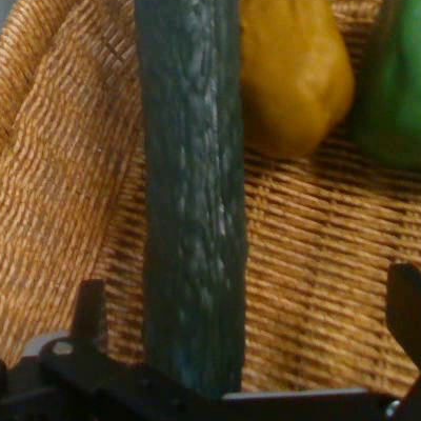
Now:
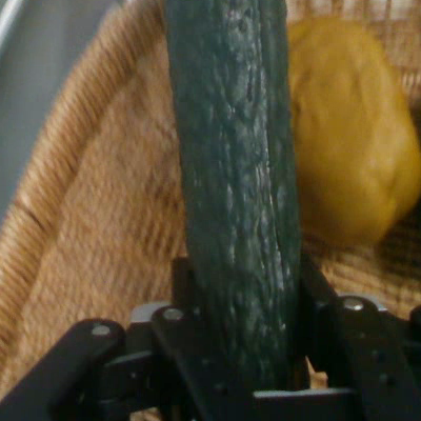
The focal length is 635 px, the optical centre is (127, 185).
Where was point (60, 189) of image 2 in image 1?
[16, 99]
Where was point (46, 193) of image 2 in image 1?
[3, 99]
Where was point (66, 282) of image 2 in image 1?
[21, 187]
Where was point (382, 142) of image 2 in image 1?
[315, 57]
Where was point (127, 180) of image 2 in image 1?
[80, 96]
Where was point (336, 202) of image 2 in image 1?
[272, 113]
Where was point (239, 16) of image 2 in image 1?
out of view
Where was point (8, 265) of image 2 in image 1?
out of view
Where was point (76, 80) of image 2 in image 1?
out of view
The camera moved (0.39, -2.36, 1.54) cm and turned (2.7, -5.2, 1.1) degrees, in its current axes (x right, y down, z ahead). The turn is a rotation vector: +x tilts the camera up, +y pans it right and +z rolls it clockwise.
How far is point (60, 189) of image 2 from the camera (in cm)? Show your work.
In image 1: (16, 99)
Lens distortion: small
Corrected for the turn = (16, 99) rotated by (-2.7, 5.2, -1.1) degrees = (74, 132)
Shift in y = 132 − 189 = -57 px
Pixels from centre = 132 − 185 = -53 px
Depth = (focal length × move down − pixels from centre × move ahead) ÷ shift = (635 × (-2.36) − (-53) × 1.54) ÷ (-57) = (-1498.6 − (-81.62)) ÷ (-57) = -1416.98 ÷ (-57) = 24.9 cm
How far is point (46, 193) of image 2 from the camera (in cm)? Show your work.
In image 1: (3, 99)
Lens distortion: small
Corrected for the turn = (3, 99) rotated by (-2.7, 5.2, -1.1) degrees = (61, 132)
Shift in y = 132 − 193 = -61 px
Pixels from centre = 132 − 185 = -53 px
Depth = (focal length × move down − pixels from centre × move ahead) ÷ shift = (635 × (-2.36) − (-53) × 1.54) ÷ (-61) = (-1498.6 − (-81.62)) ÷ (-61) = -1416.98 ÷ (-61) = 23.2 cm
